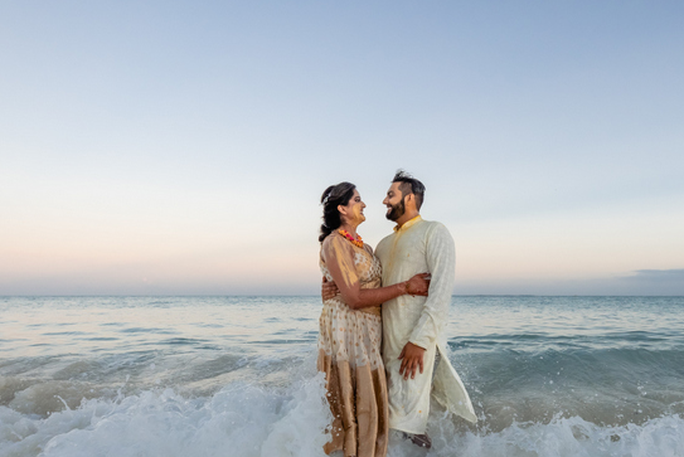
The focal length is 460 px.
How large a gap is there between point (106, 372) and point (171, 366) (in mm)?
1074

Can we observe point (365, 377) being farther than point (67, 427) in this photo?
No

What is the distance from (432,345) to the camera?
11.6 ft

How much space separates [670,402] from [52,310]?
32365 mm

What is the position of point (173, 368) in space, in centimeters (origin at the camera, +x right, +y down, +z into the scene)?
(-316, 268, 885)

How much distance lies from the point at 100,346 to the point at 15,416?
22.6 feet

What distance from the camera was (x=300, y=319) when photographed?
20.0 meters

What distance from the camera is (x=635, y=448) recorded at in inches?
136

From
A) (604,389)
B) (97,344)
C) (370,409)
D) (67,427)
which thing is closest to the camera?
(370,409)

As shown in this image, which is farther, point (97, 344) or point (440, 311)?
point (97, 344)

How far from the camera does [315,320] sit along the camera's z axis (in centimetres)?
1987

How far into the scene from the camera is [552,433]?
3.71 metres

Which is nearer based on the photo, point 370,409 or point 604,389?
point 370,409

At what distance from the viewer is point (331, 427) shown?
3.51 meters

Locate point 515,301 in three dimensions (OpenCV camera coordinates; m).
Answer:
(17.66, 7.46, 44.22)

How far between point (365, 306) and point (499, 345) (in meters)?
8.18

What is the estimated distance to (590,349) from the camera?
9.17 metres

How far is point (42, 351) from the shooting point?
35.1 feet

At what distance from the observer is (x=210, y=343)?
40.4ft

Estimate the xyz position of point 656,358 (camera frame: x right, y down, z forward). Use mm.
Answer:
(5985, 2464, 7935)

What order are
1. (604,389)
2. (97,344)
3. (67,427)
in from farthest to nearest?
(97,344) > (604,389) > (67,427)

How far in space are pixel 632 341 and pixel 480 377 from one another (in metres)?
6.14

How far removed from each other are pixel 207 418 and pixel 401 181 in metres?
2.73
